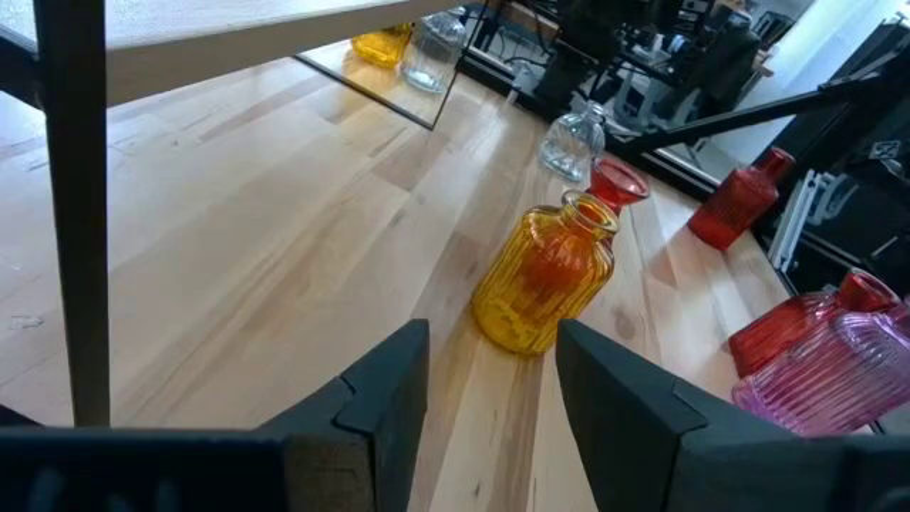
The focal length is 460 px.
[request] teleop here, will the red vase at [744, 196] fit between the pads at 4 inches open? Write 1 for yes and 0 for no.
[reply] 1
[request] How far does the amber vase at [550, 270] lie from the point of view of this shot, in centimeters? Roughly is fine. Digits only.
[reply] 25
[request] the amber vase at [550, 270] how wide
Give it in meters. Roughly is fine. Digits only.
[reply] 0.06
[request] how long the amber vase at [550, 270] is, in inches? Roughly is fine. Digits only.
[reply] 4
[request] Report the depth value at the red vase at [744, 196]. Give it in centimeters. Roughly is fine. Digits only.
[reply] 54
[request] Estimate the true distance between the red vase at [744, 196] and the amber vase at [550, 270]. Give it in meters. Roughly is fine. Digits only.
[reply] 0.42
